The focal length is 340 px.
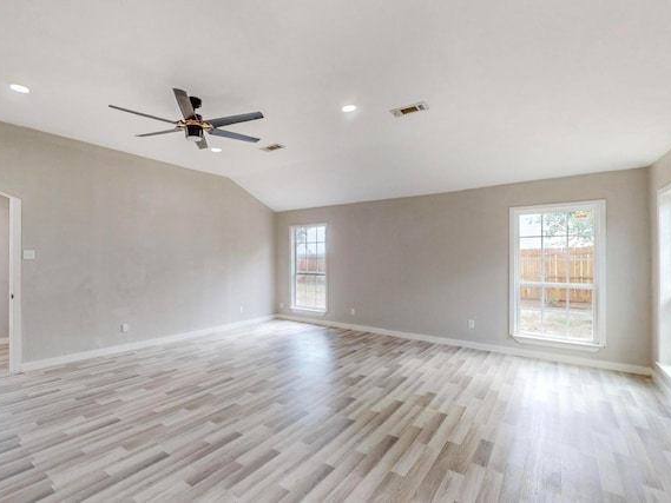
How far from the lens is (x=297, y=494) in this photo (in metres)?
2.03

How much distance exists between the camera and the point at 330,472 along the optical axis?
2240mm

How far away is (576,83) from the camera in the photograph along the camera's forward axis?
8.99 feet

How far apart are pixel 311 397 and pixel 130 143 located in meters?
4.15

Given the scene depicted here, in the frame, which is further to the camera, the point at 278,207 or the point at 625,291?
the point at 278,207

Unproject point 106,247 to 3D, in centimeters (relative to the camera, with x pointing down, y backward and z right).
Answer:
(-5, -485, -338)

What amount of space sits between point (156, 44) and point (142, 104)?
1129 millimetres

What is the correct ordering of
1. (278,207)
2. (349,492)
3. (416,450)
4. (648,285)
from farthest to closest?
(278,207), (648,285), (416,450), (349,492)

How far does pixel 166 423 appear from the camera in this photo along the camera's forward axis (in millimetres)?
2867

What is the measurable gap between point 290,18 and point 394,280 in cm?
473

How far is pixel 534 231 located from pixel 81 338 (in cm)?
663

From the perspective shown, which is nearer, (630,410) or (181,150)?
(630,410)

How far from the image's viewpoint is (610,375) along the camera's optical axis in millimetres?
4211

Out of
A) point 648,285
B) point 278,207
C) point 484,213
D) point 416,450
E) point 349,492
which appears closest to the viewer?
point 349,492

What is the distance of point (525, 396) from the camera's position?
3548 mm

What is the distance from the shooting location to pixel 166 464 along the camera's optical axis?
2.29 m

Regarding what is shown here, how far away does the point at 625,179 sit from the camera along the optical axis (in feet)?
14.3

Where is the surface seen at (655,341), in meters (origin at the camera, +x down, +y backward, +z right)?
(1.07, -4.10, 3.79)

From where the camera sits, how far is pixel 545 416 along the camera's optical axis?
3.11 metres

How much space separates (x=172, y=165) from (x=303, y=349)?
3.79m

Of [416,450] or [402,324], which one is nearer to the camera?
[416,450]

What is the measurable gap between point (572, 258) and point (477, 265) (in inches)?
47.9

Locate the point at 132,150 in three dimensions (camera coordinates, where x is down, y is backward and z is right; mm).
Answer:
(-1507, -4902, -3022)
